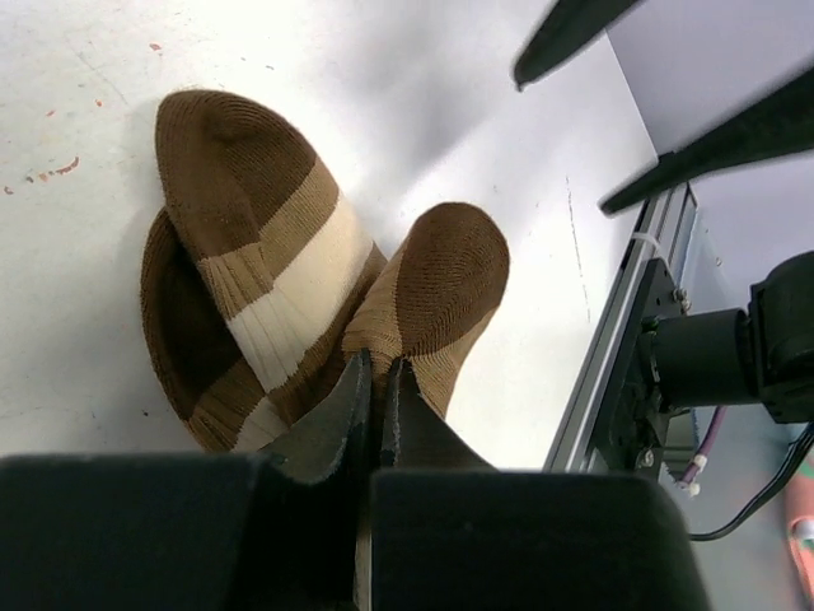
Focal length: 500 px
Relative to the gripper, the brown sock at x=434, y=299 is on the right.
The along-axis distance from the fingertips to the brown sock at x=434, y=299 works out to 1.1 centimeters.
